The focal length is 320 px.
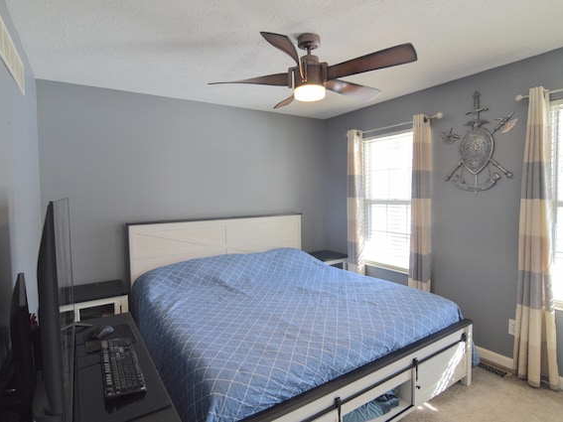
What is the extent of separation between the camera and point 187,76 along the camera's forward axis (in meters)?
2.69

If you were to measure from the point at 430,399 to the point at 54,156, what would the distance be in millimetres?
3455

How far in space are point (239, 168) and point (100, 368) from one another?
8.48ft

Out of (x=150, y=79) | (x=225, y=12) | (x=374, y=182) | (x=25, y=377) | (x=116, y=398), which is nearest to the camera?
(x=25, y=377)

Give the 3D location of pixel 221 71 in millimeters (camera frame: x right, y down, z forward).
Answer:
(-479, -1120, 2588)

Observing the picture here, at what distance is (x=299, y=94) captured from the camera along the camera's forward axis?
1991 mm

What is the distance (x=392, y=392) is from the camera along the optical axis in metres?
2.05

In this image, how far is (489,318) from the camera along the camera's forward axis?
277 cm

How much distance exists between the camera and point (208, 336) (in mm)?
1831

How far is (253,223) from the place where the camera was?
3.64 m

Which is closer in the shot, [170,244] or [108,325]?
[108,325]

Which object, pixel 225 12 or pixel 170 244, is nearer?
pixel 225 12

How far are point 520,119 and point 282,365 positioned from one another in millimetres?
2546

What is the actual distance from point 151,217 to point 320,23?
7.54 feet

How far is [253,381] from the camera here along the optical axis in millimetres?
1443

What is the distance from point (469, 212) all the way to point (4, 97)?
3.31 meters

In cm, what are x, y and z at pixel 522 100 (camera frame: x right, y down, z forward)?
(186, -85, 247)

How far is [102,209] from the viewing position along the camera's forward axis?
9.70 feet

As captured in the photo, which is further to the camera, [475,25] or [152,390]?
[475,25]

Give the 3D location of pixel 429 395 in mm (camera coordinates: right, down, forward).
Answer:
(952, 1188, 2060)

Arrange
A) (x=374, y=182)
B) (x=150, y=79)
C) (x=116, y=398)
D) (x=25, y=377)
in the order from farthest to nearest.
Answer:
(x=374, y=182), (x=150, y=79), (x=116, y=398), (x=25, y=377)

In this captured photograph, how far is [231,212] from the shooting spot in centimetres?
363

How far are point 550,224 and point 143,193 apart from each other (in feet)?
11.2
